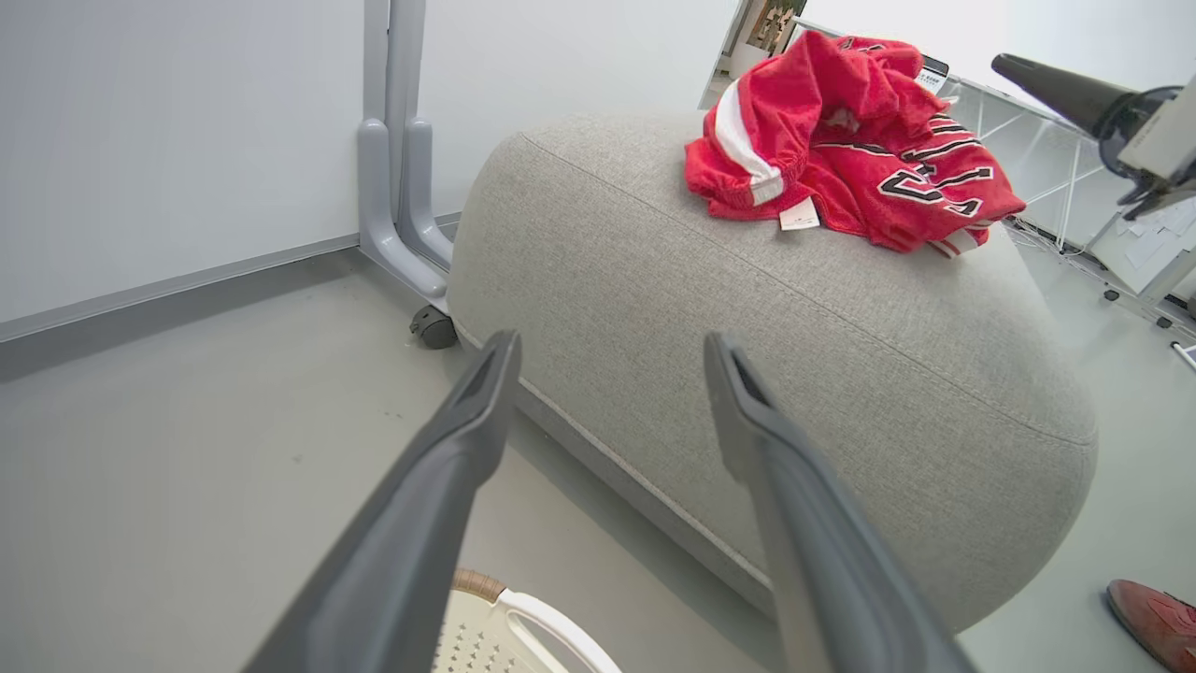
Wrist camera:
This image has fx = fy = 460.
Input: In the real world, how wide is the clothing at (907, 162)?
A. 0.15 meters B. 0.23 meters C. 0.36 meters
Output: A
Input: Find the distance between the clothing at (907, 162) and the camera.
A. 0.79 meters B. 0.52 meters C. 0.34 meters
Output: C
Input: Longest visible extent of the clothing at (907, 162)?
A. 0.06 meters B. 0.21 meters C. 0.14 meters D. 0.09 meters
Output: B
